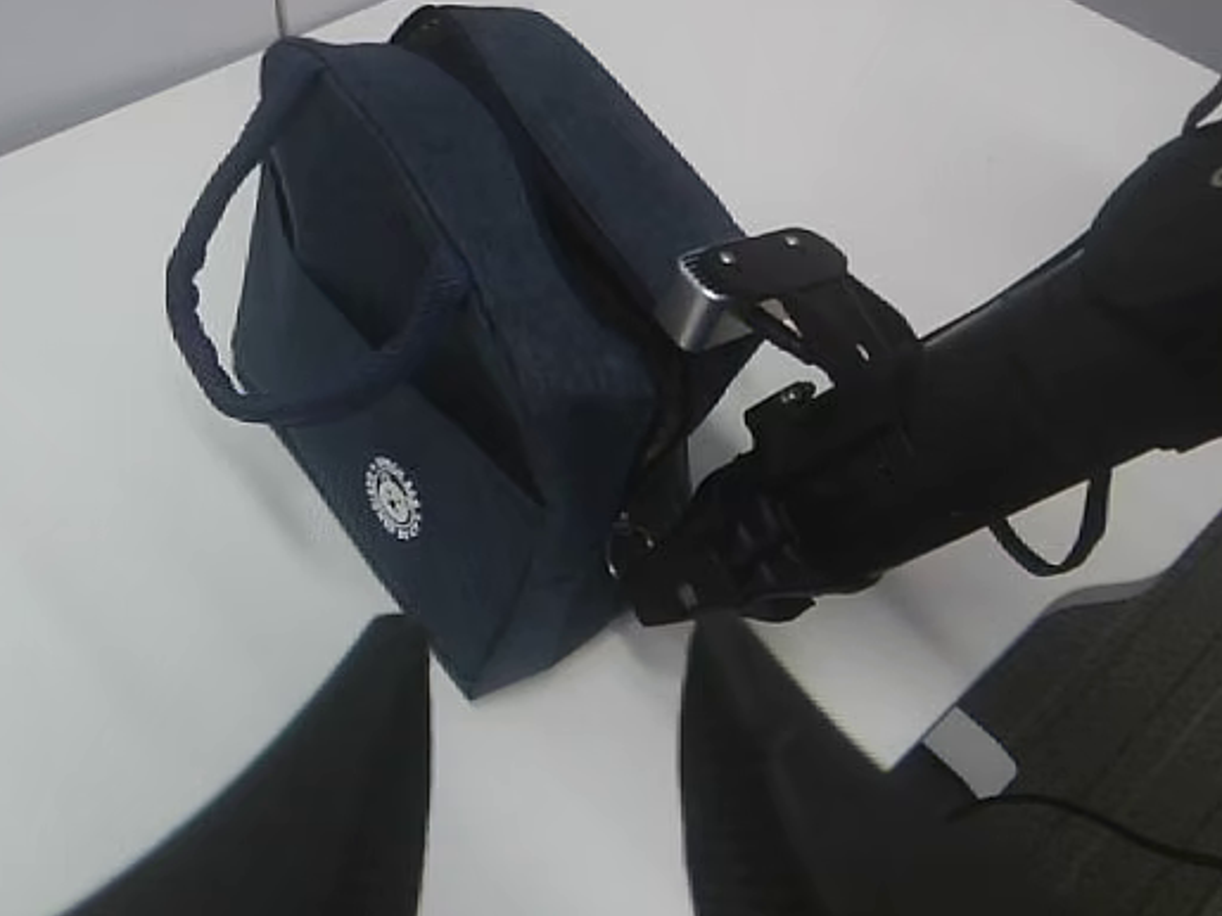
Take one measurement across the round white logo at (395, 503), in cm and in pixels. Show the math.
Physical span ≈ 3.5 cm
Edge pixels: (380, 457), (408, 541)
Span in pixels = √((408 − 380)² + (541 − 457)²) = 89 px
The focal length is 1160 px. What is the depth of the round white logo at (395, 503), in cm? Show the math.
Distance = focal length × physical span ÷ span in pixels = 1160 × 3.5 ÷ 89 = 45.6 cm
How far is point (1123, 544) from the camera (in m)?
0.541
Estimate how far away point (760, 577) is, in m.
0.387
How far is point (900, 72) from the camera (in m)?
0.767
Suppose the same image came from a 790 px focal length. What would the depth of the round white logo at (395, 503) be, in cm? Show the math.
Distance = focal length × physical span ÷ span in pixels = 790 × 3.5 ÷ 89 = 31.1 cm
